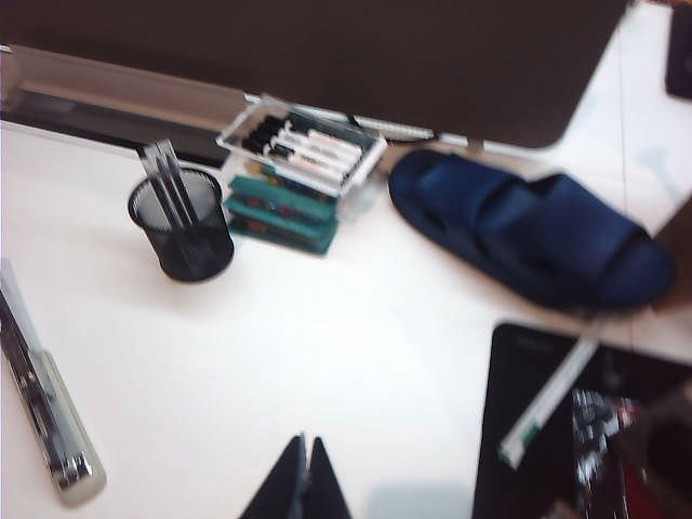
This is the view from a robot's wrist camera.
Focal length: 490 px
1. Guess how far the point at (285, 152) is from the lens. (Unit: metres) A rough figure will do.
0.57 m from the camera.
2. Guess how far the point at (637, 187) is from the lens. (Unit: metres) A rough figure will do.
0.65 m from the camera.
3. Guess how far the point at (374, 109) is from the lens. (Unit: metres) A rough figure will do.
0.67 m from the camera.
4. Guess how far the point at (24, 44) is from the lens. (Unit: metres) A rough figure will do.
0.75 m from the camera.
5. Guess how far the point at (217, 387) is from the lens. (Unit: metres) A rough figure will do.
0.48 m from the camera.
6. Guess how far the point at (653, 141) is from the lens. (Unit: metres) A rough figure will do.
0.70 m from the camera.
